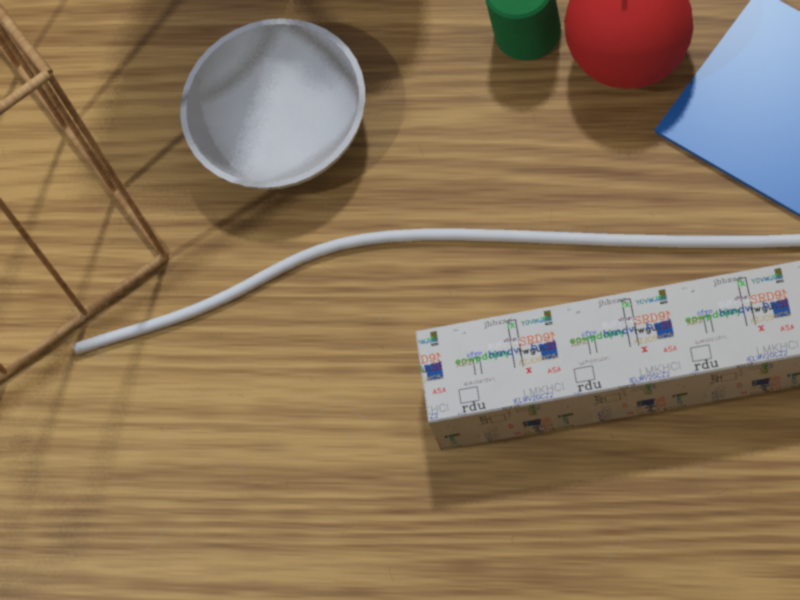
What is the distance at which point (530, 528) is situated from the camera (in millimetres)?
1046

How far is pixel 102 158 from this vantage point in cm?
101.9

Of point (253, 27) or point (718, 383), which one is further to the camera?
point (253, 27)

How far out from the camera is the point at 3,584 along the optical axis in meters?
1.075

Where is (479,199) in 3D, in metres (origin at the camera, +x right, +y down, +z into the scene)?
(0.038, -0.049, 1.112)

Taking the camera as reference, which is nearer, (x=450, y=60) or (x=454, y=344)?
(x=454, y=344)

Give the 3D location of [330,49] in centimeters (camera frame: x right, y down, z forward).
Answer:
(-3.4, -12.4, 113.4)

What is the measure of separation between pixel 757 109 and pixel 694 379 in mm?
154

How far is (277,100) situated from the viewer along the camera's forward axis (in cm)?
114.5

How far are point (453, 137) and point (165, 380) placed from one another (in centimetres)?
18.4

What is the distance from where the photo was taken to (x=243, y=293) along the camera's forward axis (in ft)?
3.639

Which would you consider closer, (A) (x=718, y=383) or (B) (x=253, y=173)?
(A) (x=718, y=383)

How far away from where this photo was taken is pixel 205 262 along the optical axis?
1122 mm

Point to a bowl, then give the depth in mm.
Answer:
(273,104), 1144 mm

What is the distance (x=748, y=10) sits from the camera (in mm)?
1123

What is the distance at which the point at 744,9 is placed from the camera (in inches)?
44.23

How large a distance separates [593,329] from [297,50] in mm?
224

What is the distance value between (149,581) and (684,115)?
0.338 meters
